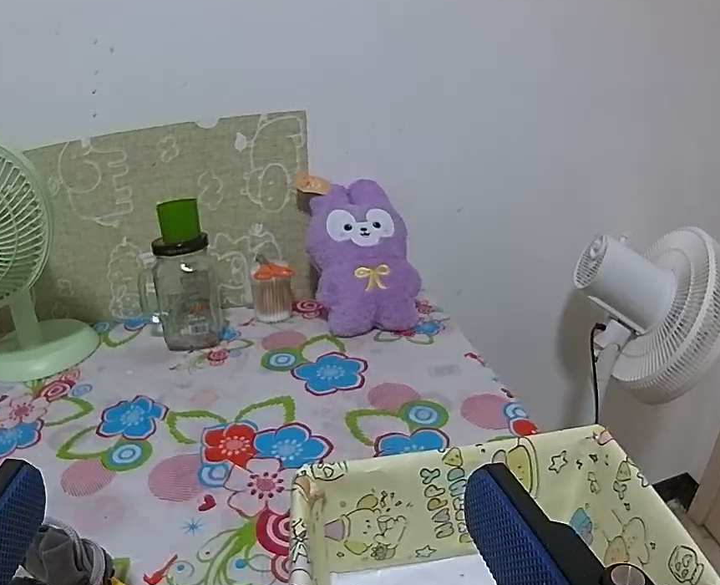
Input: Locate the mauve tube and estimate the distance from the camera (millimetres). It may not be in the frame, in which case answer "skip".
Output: skip
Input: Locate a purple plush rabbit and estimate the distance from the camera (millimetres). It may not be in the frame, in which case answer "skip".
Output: 362,271, 659 millimeters
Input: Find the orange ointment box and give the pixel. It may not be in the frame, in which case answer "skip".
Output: skip
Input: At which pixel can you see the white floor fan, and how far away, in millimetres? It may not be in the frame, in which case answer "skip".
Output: 658,308, 709 millimeters
